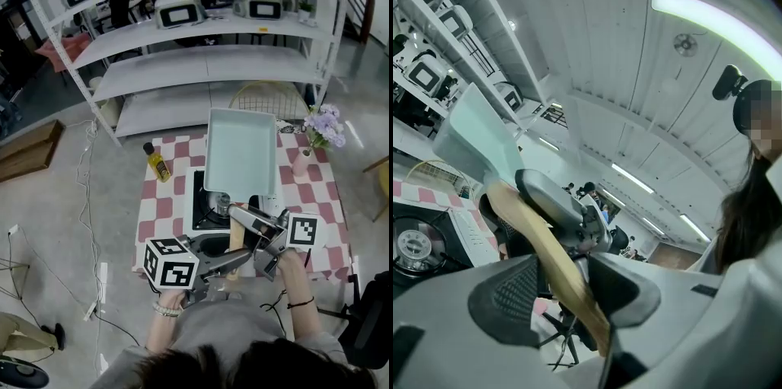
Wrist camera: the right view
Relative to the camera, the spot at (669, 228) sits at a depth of 481cm.
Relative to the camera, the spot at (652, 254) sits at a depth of 497cm.
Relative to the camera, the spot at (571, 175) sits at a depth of 453cm.
